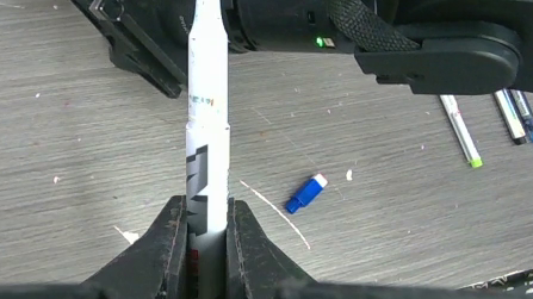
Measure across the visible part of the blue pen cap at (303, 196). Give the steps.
Physical size ≈ 4.1 cm
Edges: (288, 212), (324, 176)
Size in the image = √((324 - 288)² + (212 - 176)²) = 51 px
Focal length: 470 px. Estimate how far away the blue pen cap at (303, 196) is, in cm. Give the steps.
Distance = focal length · physical size / size in the image = 470 · 4.1 / 51 = 37.8 cm
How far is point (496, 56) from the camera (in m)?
0.154
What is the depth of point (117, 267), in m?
0.089
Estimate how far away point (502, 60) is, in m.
0.154
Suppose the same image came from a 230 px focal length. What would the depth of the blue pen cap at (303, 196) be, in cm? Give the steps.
Distance = focal length · physical size / size in the image = 230 · 4.1 / 51 = 18.5 cm
